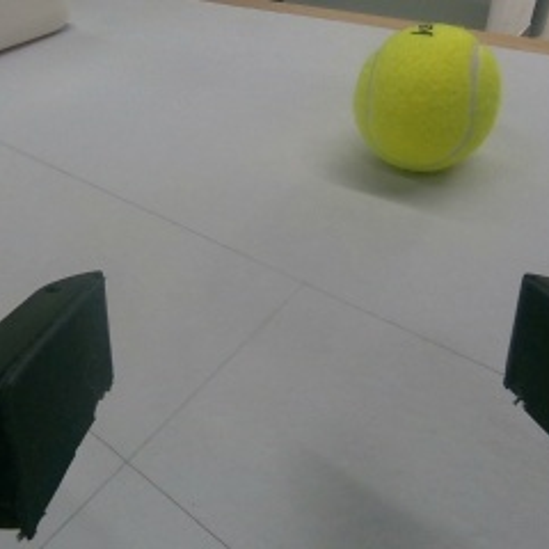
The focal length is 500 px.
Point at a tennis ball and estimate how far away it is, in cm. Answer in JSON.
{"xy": [426, 94], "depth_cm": 20.9}
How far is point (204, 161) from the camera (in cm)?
27.2
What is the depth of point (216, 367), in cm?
16.9
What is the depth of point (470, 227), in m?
0.217
